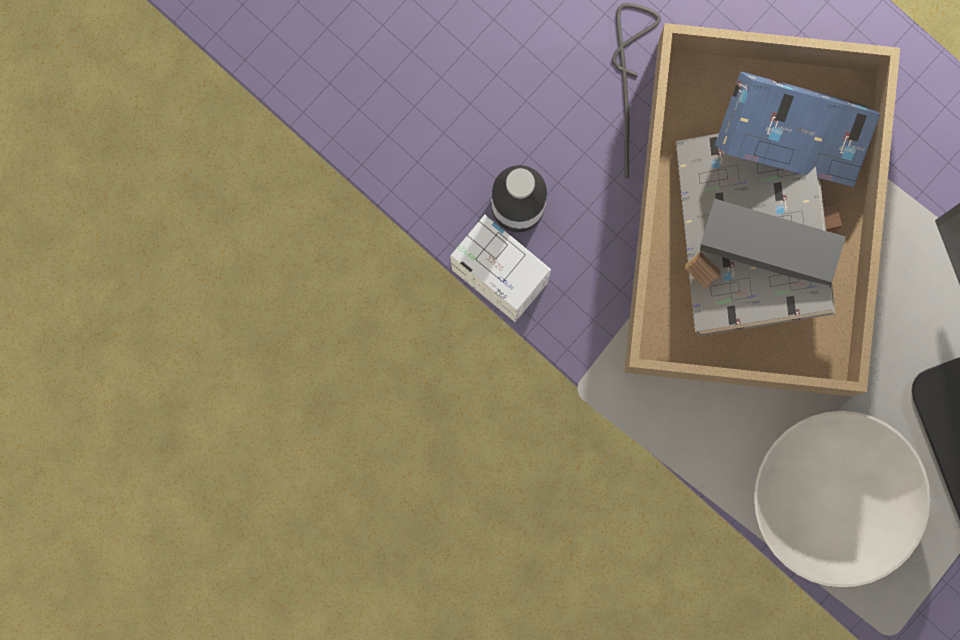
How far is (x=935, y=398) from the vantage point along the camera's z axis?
3.43m

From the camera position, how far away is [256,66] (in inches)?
136.72

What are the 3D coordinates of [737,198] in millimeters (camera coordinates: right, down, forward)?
(287, -135, 3402)

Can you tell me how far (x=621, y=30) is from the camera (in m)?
3.47

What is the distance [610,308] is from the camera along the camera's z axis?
3.45 meters

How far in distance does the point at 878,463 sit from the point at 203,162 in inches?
49.26

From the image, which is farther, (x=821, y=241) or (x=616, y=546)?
(x=616, y=546)

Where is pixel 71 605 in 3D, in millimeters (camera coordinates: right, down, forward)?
(-567, 396, 4234)

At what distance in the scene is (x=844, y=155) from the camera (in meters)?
3.39

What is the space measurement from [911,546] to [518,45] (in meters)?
0.72

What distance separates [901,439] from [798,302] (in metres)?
0.20

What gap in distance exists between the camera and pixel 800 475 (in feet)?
11.26

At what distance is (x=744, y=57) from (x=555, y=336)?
383 mm

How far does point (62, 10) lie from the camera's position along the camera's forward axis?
14.084 feet

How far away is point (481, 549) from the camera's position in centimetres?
423.8

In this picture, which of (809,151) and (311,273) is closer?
(809,151)

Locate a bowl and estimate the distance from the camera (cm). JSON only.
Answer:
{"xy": [842, 499], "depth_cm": 343.1}
